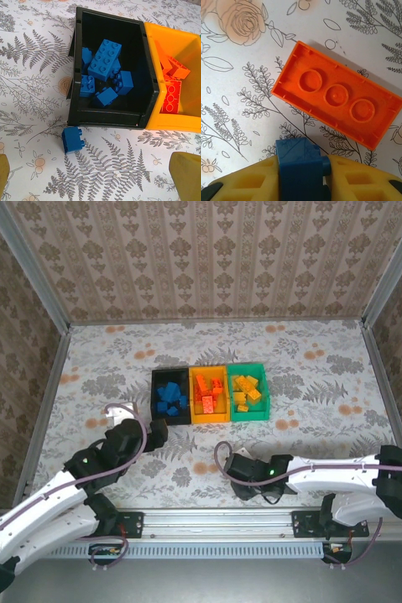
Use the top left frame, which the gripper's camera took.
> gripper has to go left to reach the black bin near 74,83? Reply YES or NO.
YES
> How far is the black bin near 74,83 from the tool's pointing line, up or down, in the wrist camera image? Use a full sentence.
The vertical component of the black bin near 74,83's offset from the gripper axis, in the wrist image, is 0.4 cm up.
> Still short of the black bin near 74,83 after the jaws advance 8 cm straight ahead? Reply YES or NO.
YES
